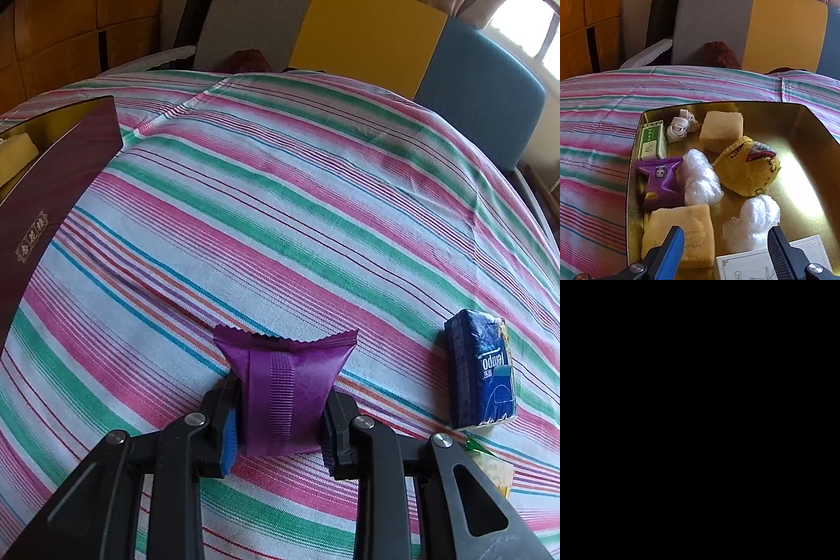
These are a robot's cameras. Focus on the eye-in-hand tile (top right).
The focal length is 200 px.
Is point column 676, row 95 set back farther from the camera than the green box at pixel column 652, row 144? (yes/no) yes
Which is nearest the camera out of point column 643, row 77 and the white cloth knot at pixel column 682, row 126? white cloth knot at pixel column 682, row 126
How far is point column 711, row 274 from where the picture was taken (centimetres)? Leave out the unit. 16
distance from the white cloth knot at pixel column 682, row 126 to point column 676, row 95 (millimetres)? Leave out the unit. 165
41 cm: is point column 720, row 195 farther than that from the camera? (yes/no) no
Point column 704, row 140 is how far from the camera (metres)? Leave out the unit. 0.26
